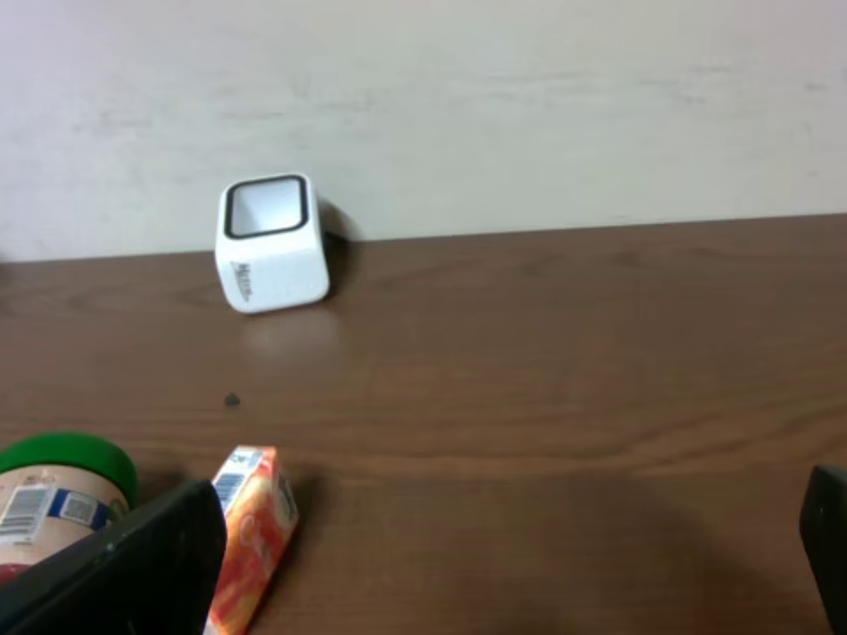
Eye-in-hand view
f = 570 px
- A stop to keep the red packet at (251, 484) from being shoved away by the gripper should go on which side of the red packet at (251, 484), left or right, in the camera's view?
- left
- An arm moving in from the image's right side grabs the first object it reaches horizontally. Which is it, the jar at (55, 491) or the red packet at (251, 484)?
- the red packet
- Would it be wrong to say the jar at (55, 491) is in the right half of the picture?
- yes
